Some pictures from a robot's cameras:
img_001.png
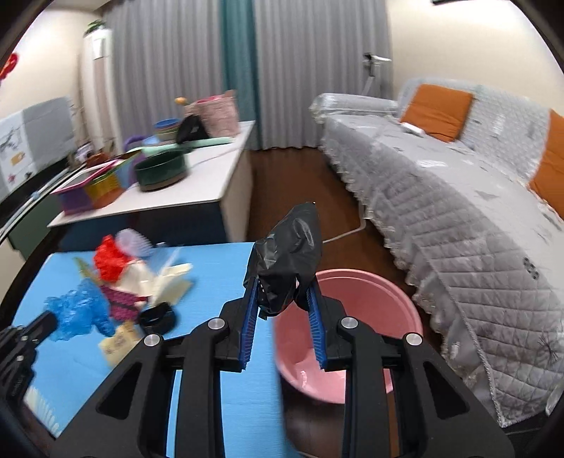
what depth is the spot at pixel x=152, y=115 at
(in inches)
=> The photo places the spot at pixel x=152, y=115 at a depth of 68.4 inches.
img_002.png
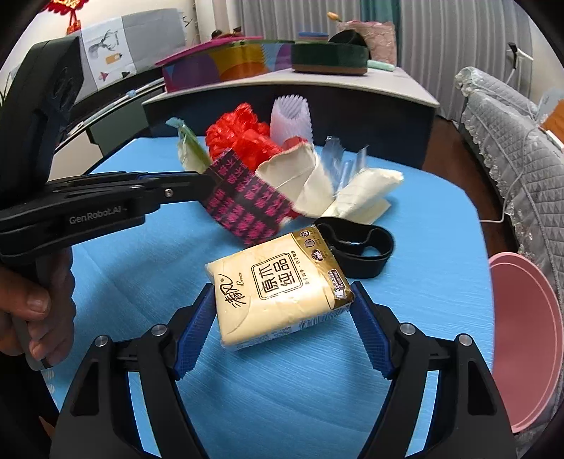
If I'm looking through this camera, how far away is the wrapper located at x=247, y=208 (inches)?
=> The distance between the lens and the wrapper located at x=247, y=208 is 6.5 inches.
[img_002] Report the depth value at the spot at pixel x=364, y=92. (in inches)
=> The distance between the camera and the spot at pixel x=364, y=92 comes out to 8.6 inches.
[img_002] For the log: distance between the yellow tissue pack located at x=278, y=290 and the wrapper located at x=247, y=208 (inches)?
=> Between the yellow tissue pack located at x=278, y=290 and the wrapper located at x=247, y=208, the distance is 3.2 inches.
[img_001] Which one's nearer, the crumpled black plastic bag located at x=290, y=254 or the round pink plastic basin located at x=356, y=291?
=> Checking the crumpled black plastic bag located at x=290, y=254 against the round pink plastic basin located at x=356, y=291, the one with less depth is the crumpled black plastic bag.
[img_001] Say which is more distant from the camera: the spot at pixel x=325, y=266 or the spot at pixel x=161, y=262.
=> When the spot at pixel x=325, y=266 and the spot at pixel x=161, y=262 are compared by camera distance, the farther is the spot at pixel x=325, y=266.
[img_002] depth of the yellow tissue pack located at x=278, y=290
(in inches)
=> The yellow tissue pack located at x=278, y=290 lies at roughly 4.1 inches from the camera.
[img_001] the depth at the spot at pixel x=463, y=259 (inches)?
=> The photo places the spot at pixel x=463, y=259 at a depth of 14.3 inches.
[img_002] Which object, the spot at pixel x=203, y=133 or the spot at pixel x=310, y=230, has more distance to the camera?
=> Of the pair the spot at pixel x=203, y=133 and the spot at pixel x=310, y=230, the one farther out is the spot at pixel x=203, y=133.
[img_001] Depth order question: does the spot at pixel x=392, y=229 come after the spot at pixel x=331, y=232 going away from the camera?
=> no
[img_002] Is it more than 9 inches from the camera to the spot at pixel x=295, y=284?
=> no
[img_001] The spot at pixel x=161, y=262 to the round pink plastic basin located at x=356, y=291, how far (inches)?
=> Straight-line distance, the spot at pixel x=161, y=262 to the round pink plastic basin located at x=356, y=291: 15.5 inches.
